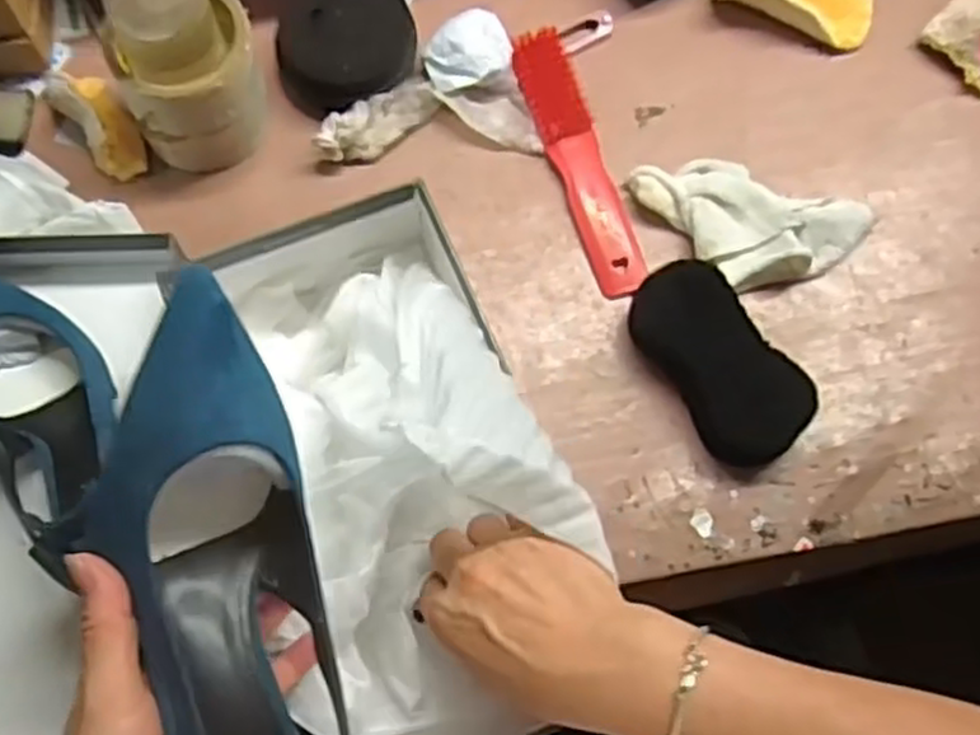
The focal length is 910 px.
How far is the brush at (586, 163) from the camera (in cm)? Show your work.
Edge pixels: (529, 33), (628, 298)
True size parallel to the image plane ≈ 18.8 cm
Apparent size = √((628 - 529)² + (298 - 33)²) = 283 px
Distance = focal length × true size / apparent size = 910 × 18.8 / 283 = 60.5 cm
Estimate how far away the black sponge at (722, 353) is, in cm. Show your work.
Edge pixels: (644, 280), (789, 449)
True size parallel to the image plane ≈ 13.5 cm
Apparent size = √((789 - 644)² + (449 - 280)²) = 223 px
Distance = focal length × true size / apparent size = 910 × 13.5 / 223 = 55.1 cm
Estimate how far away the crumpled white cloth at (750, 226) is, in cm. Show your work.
Edge pixels: (624, 184), (850, 254)
True size parallel to the image plane ≈ 15.1 cm
Apparent size = √((850 - 624)² + (254 - 184)²) = 237 px
Distance = focal length × true size / apparent size = 910 × 15.1 / 237 = 58.0 cm
